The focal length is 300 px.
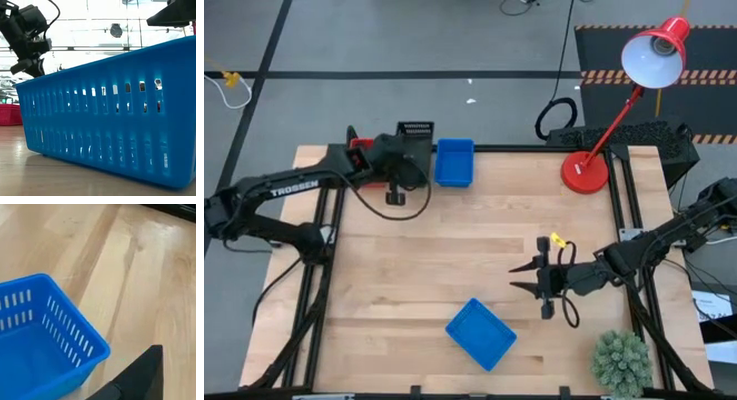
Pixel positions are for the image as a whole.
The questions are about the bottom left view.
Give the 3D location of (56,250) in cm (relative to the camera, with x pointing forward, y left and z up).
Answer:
(43.1, 5.4, 7.1)

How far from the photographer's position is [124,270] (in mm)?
424

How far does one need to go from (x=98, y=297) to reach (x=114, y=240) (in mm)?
136

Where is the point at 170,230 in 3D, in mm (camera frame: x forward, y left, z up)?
(533, -133, 133)

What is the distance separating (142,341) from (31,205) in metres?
0.299

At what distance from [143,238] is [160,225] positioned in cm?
6.7

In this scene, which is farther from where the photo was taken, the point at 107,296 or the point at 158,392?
the point at 107,296

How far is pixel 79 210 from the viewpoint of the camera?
51.7cm

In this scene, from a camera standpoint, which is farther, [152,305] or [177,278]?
[177,278]

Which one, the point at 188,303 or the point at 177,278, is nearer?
the point at 188,303

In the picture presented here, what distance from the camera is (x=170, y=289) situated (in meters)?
0.410

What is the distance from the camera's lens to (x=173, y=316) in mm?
372

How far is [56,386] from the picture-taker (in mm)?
231

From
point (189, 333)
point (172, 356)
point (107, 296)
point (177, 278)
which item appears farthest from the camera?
point (177, 278)

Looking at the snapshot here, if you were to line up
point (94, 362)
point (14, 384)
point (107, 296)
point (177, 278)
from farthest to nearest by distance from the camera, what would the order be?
point (177, 278), point (107, 296), point (14, 384), point (94, 362)

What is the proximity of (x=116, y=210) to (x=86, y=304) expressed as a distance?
24.8 cm

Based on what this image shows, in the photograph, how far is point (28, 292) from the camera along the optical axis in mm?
304

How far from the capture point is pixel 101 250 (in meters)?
0.449

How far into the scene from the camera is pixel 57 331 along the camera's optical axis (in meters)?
0.306

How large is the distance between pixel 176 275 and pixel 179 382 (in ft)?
0.613

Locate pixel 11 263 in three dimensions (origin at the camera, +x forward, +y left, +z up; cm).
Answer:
(39.6, 10.2, 4.6)

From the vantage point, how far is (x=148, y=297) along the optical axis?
15.38 inches

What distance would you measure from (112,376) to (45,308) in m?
0.095
